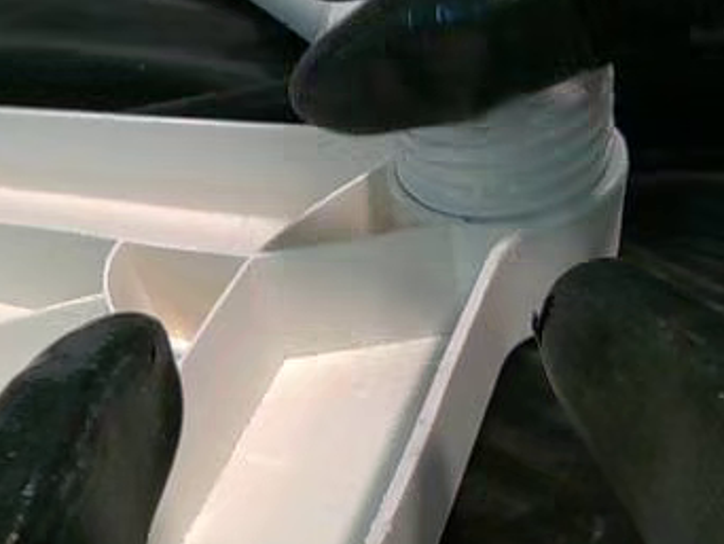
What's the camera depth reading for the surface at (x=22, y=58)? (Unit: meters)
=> 0.331
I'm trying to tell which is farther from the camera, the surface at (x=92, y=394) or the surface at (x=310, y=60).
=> surface at (x=310, y=60)
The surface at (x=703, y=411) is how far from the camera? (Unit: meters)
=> 0.076
